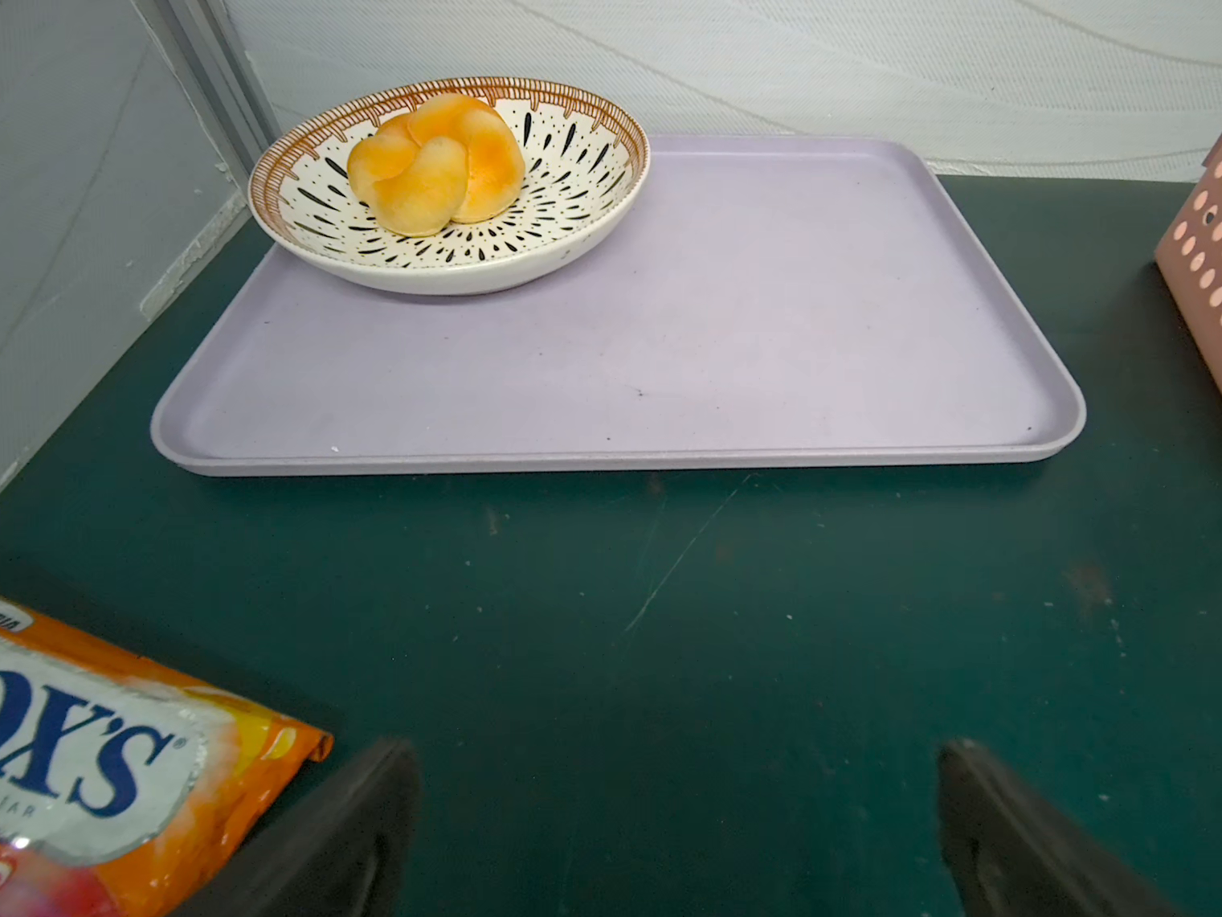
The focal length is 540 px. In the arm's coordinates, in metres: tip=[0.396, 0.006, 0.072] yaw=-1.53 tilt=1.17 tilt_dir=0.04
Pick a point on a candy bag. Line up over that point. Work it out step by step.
Candy bag: at (61, 753)
Spot straight below the gripper: (671, 834)
Offset right in the picture ≈ -0.151 m
Offset up in the picture ≈ 0.012 m
Picture right, in the arm's axes = (cos(yaw), sin(yaw)) = (cos(-1.53), sin(-1.53)) = (0.041, -0.999)
Picture up, in the arm's axes = (-sin(yaw), cos(yaw)) = (0.999, 0.041)
Move = offset right · picture right + offset up · picture up = -0.151 · (0.041, -0.999) + 0.012 · (0.999, 0.041) = (0.006, 0.151) m
Target = tip + move = (0.396, 0.006) + (0.006, 0.151) = (0.402, 0.157) m
Length of the move = √(0.006² + 0.151²) = 0.151 m
Already lined up (within 0.02 m)? 0.151 ≥ 0.02, so no
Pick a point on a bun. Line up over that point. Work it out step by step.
Bun: at (439, 162)
Spot straight below the gripper: (671, 834)
Offset right in the picture ≈ -0.121 m
Offset up in the picture ≈ 0.271 m
Picture right, in the arm's axes = (cos(yaw), sin(yaw)) = (cos(-1.53), sin(-1.53)) = (0.041, -0.999)
Picture up, in the arm's axes = (-sin(yaw), cos(yaw)) = (0.999, 0.041)
Move = offset right · picture right + offset up · picture up = -0.121 · (0.041, -0.999) + 0.271 · (0.999, 0.041) = (0.266, 0.132) m
Target = tip + move = (0.396, 0.006) + (0.266, 0.132) = (0.662, 0.138) m
Length of the move = √(0.266² + 0.132²) = 0.297 m
Already lined up (within 0.02 m)? 0.297 ≥ 0.02, so no
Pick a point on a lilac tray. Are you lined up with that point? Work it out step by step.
Lilac tray: at (744, 335)
Spot straight below the gripper: (671, 834)
Offset right in the picture ≈ 0.035 m
Offset up in the picture ≈ 0.191 m
Picture right, in the arm's axes = (cos(yaw), sin(yaw)) = (cos(-1.53), sin(-1.53)) = (0.041, -0.999)
Picture up, in the arm's axes = (-sin(yaw), cos(yaw)) = (0.999, 0.041)
Move = offset right · picture right + offset up · picture up = 0.035 · (0.041, -0.999) + 0.191 · (0.999, 0.041) = (0.192, -0.027) m
Target = tip + move = (0.396, 0.006) + (0.192, -0.027) = (0.588, -0.021) m
Length of the move = √(0.192² + (-0.027)²) = 0.194 m
Lined up (within 0.02 m)? 0.194 ≥ 0.02, so no
